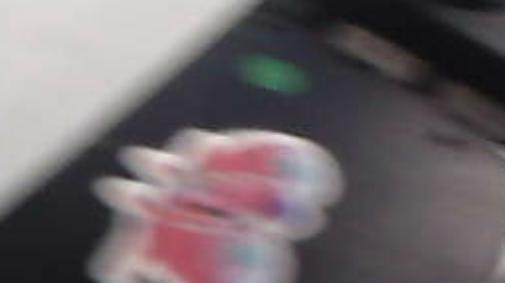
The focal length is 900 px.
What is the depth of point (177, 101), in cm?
17.4
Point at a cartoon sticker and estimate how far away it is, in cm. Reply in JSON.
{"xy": [214, 210], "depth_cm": 16.0}
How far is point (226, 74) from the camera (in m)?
0.18
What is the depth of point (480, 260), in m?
0.17
